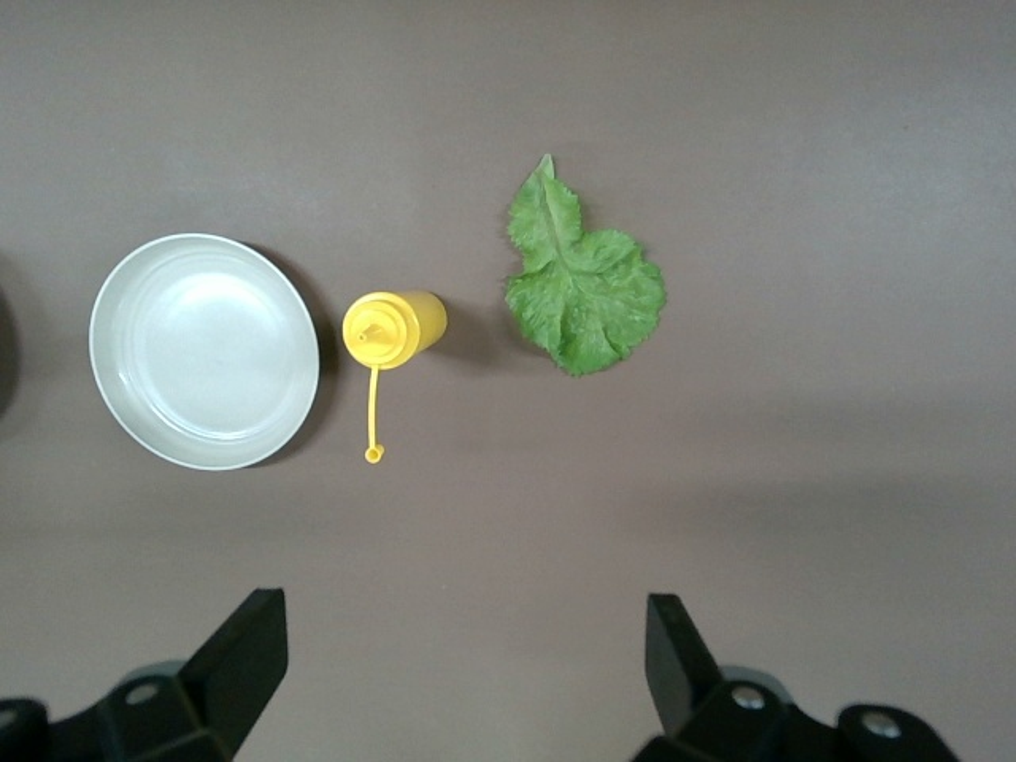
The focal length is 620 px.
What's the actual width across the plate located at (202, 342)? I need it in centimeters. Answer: 19.7 centimetres.
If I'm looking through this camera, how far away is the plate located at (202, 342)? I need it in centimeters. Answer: 52.5 centimetres.
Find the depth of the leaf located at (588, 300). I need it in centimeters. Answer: 49.1 centimetres.
